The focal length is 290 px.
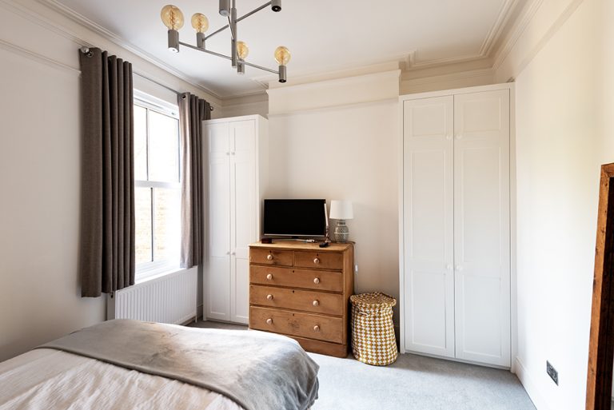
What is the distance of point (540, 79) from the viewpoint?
1.93 meters

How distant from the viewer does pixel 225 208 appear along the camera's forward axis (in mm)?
3404

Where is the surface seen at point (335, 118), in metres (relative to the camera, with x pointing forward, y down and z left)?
(3.27, -0.99, -0.32)

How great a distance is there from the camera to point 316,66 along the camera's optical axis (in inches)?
121

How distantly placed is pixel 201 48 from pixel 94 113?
1.37 meters

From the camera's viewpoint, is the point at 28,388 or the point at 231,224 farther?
the point at 231,224

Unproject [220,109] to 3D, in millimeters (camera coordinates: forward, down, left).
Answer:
(3967, -1330, 1203)

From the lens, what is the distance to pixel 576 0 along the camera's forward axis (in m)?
1.50

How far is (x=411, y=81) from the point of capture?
10.3ft

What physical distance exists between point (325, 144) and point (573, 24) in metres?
2.17

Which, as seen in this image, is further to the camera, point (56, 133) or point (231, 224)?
point (231, 224)

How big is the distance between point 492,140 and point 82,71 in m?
3.40

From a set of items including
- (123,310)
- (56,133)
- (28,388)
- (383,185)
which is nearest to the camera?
(28,388)

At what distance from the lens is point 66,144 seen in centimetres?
217

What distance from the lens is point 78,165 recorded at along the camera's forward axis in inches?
88.7

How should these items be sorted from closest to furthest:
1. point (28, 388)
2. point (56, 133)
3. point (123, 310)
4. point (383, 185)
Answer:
1. point (28, 388)
2. point (56, 133)
3. point (123, 310)
4. point (383, 185)

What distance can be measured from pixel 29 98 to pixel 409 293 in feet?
11.0

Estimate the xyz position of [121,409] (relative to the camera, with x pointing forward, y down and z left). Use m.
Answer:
(1.09, 0.78, 0.71)

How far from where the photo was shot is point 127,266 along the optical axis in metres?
2.52

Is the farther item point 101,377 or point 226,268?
point 226,268

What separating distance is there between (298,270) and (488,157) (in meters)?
1.98

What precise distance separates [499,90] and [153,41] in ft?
10.0

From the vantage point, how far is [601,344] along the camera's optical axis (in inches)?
43.8
